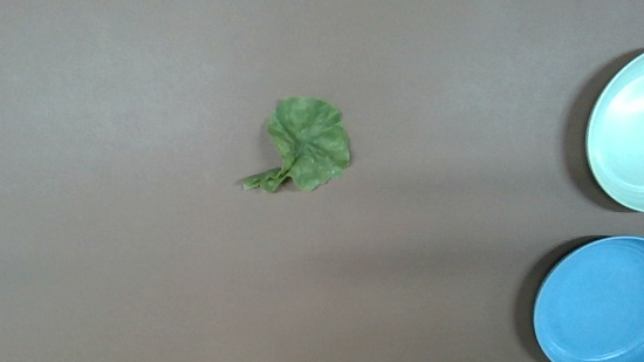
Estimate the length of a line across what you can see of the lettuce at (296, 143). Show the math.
Actual span: about 10.7 cm
Endpoints: (296, 97), (296, 186)
Span in the image = 186 - 97 = 89 px
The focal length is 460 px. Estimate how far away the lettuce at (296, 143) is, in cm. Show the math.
Depth = focal length * actual span / span in the image = 460 * 10.7 / 89 = 55.3 cm
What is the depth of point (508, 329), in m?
0.61
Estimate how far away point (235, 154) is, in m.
0.57
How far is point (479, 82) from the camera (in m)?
0.54
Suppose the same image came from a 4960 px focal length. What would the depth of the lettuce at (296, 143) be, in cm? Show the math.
Depth = focal length * actual span / span in the image = 4960 * 10.7 / 89 = 596.3 cm
